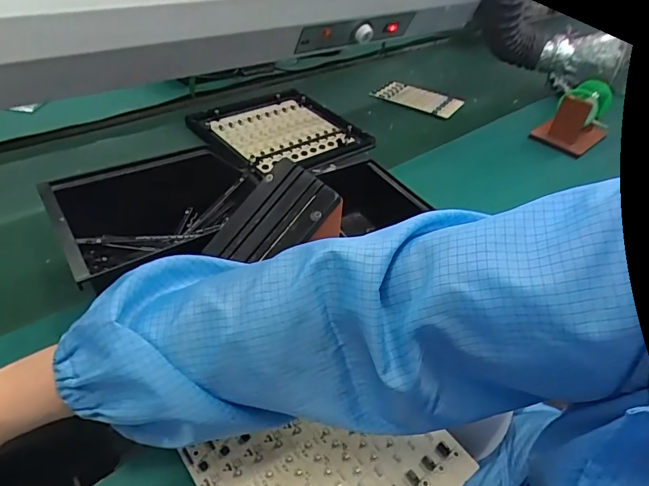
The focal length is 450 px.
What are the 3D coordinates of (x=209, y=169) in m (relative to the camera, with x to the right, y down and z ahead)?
(-0.136, -0.087, 0.534)

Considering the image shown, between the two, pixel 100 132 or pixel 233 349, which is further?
pixel 100 132

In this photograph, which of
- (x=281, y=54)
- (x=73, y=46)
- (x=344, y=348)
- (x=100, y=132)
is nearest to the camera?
(x=344, y=348)

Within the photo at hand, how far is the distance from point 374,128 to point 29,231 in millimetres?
595

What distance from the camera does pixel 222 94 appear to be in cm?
88.0

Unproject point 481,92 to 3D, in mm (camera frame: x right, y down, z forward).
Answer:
(363, -349, 1042)

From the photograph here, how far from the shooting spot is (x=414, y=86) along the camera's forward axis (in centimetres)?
104.5

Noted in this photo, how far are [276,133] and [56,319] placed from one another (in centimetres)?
47.7

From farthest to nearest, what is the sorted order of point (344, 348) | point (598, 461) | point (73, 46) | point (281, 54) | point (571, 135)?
1. point (571, 135)
2. point (281, 54)
3. point (73, 46)
4. point (344, 348)
5. point (598, 461)

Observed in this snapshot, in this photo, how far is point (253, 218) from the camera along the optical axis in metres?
0.395

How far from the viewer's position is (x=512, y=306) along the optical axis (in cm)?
23.5

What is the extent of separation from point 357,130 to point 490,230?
0.622 meters

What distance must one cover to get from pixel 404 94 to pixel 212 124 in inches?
17.77

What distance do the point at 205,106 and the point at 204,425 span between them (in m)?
0.677

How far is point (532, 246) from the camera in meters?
0.241

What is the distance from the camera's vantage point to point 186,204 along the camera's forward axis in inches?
21.44

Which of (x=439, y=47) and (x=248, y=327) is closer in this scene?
(x=248, y=327)

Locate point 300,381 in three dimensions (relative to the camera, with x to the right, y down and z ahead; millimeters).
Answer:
(-15, 90, 293)

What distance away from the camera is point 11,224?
0.582m

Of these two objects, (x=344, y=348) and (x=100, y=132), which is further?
(x=100, y=132)

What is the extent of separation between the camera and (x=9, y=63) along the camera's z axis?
419 millimetres

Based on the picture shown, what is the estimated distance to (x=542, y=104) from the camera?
0.963 m

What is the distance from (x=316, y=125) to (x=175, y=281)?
23.14 inches
